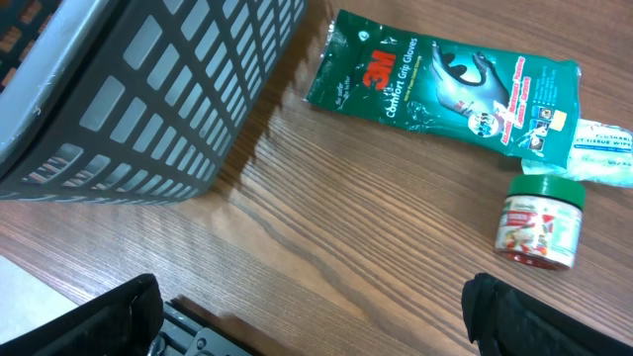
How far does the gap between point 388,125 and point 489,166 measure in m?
0.13

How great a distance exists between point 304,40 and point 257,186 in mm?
205

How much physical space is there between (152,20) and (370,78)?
279 mm

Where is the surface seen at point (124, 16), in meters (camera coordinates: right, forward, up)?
(-0.080, 0.132, 0.067)

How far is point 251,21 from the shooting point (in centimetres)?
26.1

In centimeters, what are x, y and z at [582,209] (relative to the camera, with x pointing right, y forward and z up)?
(26.0, 31.2, -3.0)

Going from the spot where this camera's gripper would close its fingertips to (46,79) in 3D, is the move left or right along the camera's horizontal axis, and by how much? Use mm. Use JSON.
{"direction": "left", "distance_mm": 95}

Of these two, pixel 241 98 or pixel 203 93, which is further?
pixel 241 98

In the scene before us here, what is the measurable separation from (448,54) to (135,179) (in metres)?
0.37

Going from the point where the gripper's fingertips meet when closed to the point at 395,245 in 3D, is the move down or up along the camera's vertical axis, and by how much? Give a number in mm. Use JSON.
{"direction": "down", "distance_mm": 42}

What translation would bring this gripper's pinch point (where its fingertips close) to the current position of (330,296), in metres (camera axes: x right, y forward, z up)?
(0.016, 0.261, -0.096)

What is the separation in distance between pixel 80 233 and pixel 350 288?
12.82 inches

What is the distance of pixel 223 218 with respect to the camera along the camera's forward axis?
0.38 m

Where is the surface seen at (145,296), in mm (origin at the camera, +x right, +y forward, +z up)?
(-47, 88, -33)

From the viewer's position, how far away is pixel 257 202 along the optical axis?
381mm

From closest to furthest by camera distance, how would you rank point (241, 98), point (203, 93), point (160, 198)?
point (203, 93)
point (160, 198)
point (241, 98)

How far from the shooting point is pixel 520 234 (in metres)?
0.31

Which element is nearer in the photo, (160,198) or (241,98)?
(160,198)

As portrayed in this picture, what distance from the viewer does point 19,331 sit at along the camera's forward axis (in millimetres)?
360

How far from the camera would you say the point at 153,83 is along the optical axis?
18.2 cm

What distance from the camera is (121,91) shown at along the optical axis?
0.526 feet

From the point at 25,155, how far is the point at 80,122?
29 millimetres

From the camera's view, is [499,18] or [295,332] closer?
[295,332]

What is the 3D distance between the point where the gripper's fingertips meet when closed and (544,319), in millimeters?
57

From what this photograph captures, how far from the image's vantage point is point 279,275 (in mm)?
362

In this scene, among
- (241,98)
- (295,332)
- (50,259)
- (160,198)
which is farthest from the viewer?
(50,259)

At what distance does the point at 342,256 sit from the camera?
36.5 cm
